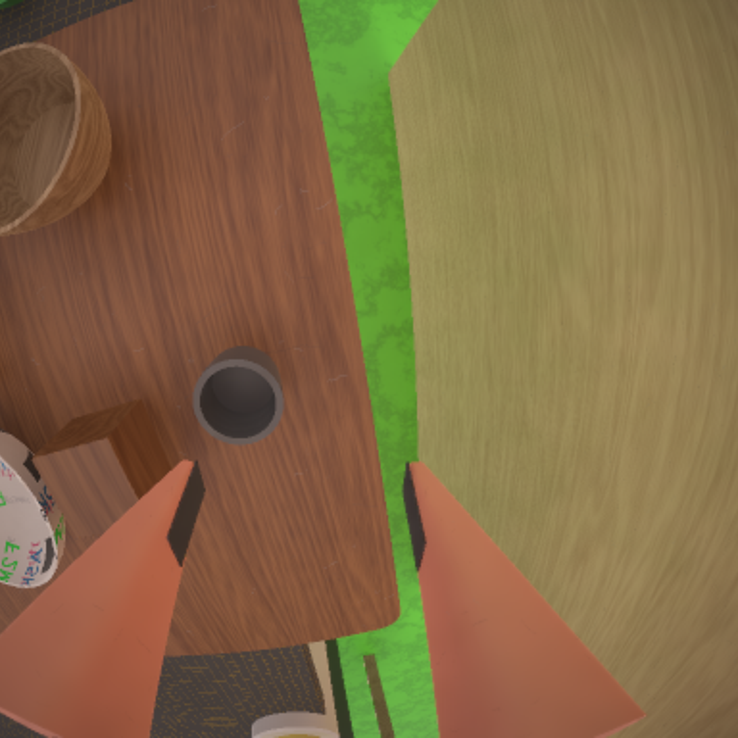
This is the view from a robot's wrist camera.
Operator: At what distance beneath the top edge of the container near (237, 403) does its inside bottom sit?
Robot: 1.0 in
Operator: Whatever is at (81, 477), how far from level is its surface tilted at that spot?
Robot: 0 degrees
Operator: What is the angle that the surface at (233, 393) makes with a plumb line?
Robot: 90 degrees
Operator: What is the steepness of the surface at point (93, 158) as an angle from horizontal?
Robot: 81 degrees
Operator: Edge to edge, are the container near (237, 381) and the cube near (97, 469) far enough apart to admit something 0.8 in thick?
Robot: yes
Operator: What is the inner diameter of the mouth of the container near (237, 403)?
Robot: 1.3 in
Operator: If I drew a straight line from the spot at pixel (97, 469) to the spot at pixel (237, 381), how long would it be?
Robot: 3.1 in
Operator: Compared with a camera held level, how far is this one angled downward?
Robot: 69 degrees
